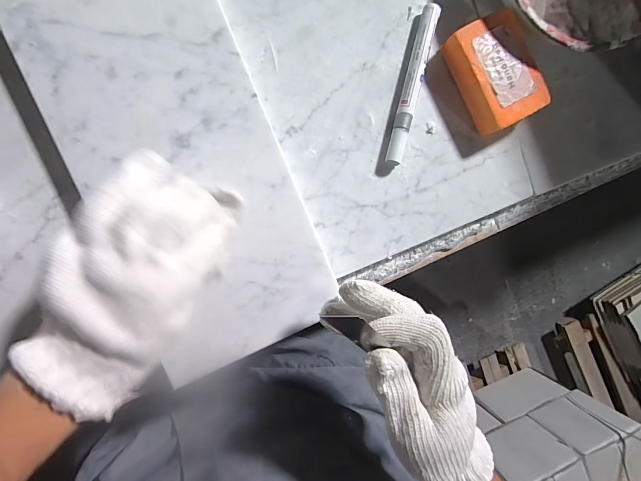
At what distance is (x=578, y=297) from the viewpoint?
51.66 inches

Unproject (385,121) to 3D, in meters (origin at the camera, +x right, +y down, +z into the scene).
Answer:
(0.059, -0.109, 0.308)

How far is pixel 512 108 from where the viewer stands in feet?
0.97

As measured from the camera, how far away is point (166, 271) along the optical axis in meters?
0.20

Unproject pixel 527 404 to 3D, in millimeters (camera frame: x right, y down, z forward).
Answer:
(603, 478, 995)

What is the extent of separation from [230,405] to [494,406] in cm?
100.5

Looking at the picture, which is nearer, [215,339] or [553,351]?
[215,339]

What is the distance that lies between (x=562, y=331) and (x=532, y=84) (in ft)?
4.16

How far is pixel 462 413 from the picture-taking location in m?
0.22

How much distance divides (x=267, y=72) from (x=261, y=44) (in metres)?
0.02

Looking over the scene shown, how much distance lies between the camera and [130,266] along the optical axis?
19.4 centimetres

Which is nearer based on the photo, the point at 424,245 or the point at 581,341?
the point at 424,245

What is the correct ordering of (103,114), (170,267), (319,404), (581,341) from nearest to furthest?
(170,267)
(103,114)
(319,404)
(581,341)

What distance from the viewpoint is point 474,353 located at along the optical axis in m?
1.25

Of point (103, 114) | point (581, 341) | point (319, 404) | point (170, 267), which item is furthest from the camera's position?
point (581, 341)

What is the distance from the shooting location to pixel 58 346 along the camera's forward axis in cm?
19.6

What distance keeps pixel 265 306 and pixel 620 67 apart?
45.8 centimetres

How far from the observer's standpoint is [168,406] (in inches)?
13.93

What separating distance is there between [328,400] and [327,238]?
0.17m

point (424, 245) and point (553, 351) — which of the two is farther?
point (553, 351)

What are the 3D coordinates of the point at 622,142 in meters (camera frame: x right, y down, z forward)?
(0.319, -0.104, 0.357)

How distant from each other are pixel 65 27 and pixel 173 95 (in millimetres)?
87

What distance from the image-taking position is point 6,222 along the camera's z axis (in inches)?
10.23
